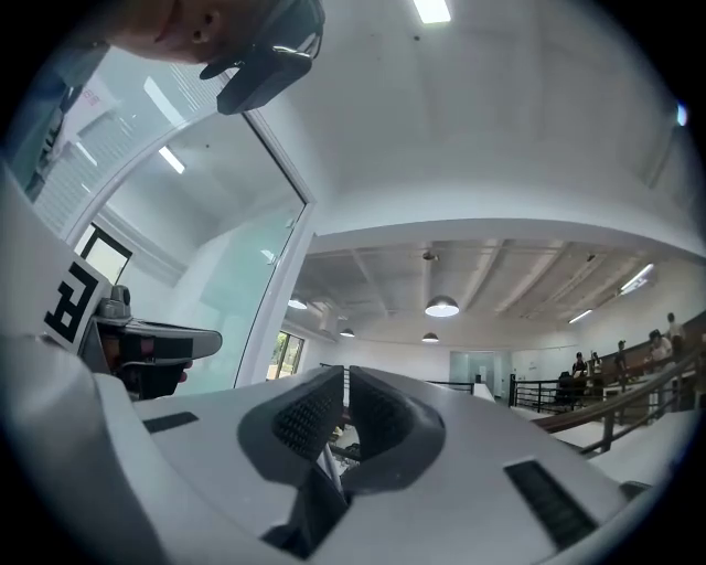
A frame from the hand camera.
[request] Less than 300 centimeters between the lens and the surface at column 339, row 194? (yes/no)
[reply] yes
[request] The surface at column 277, row 206 closer than 200 centimeters to the lens? (yes/no)
[reply] yes
[request] Order the surface at column 413, row 287 and the surface at column 234, row 354 by distance to the camera: which is closest?
[reply] the surface at column 234, row 354
[request] Depth reading at the surface at column 394, row 217?
[reply] 115 centimeters
[request] is the surface at column 431, row 308 further away than 100 centimeters from cam
(yes/no)
[reply] yes
[request] distance the surface at column 234, row 354 and the surface at column 413, row 287
[reply] 450 centimeters
[request] Please tell me the depth of the surface at column 371, row 311 as seen from the camera.
[reply] 630 centimeters
[request] Using depth, how far is the surface at column 277, row 206 from the surface at column 371, row 311?
[reply] 563 centimeters
